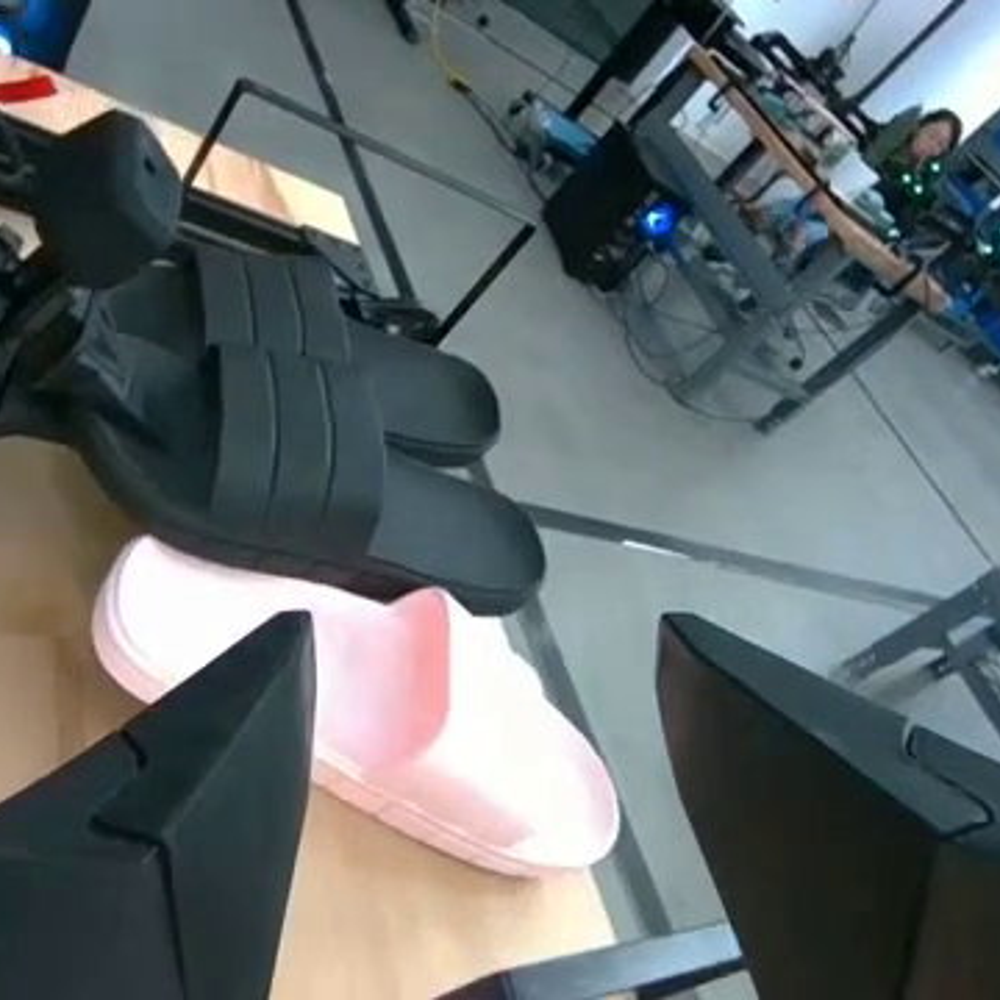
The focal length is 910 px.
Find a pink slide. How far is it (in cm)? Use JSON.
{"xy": [456, 754], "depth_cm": 36.4}
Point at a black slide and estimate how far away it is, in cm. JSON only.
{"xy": [234, 448], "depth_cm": 39.6}
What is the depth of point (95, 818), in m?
0.06
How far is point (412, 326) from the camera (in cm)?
68.3
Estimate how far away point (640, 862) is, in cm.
179.4
